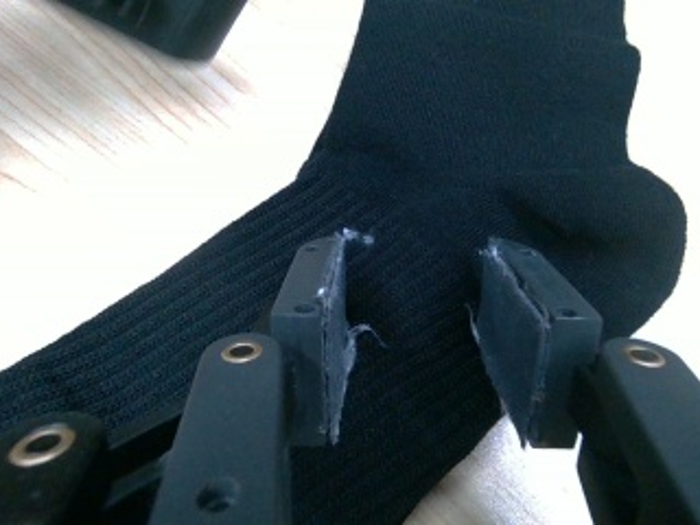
**Could you tell me how far apart the point at [232, 462] and the point at [180, 340] really are?**
About 5.3 centimeters

**How far does the point at [460, 482] lie from the point of view of this shot?**
About 9.4 centimeters

**What's the range from the camera to the point at [512, 182]?**
About 11.3 centimeters

**The point at [232, 462] and the point at [589, 68]: how much farther off is the second one?**
About 8.4 centimeters

**please estimate depth for the point at [180, 340]**
About 9.8 centimeters

**For this image, determine the depth of the point at [270, 112].**
About 14.7 centimeters

